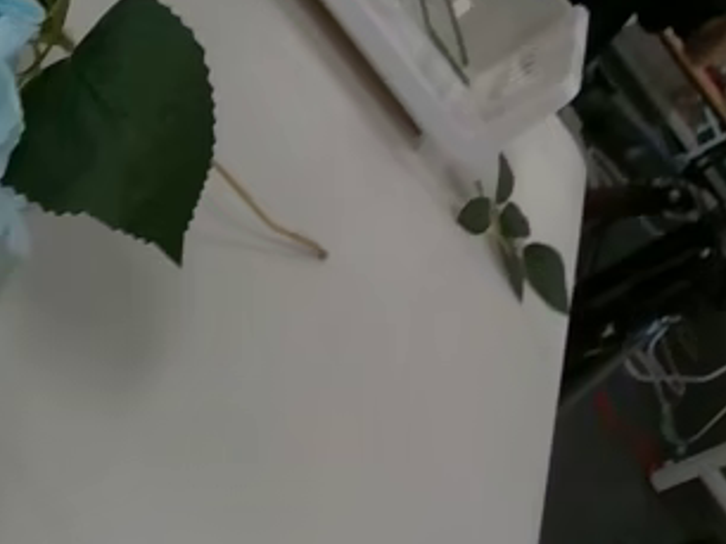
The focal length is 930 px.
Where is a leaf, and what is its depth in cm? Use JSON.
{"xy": [131, 124], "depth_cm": 30.2}
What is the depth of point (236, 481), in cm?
37.9
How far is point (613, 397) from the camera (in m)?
2.911
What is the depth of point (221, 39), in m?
0.571
